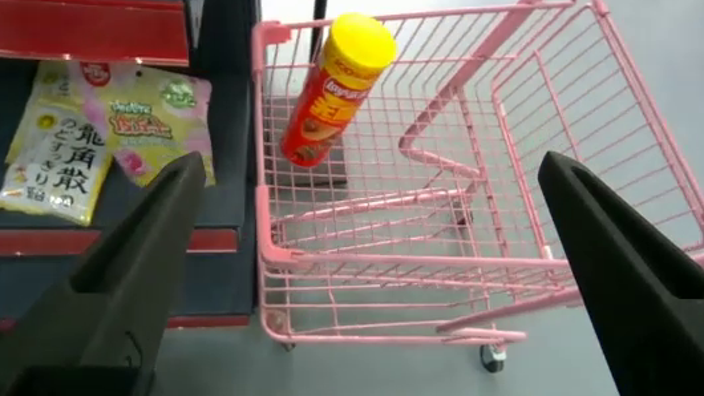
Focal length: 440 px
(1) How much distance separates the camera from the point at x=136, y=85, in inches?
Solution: 19.7 in
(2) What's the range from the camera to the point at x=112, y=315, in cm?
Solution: 6.9 cm
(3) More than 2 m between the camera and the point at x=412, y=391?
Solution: no
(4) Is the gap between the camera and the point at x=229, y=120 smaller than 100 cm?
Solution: yes
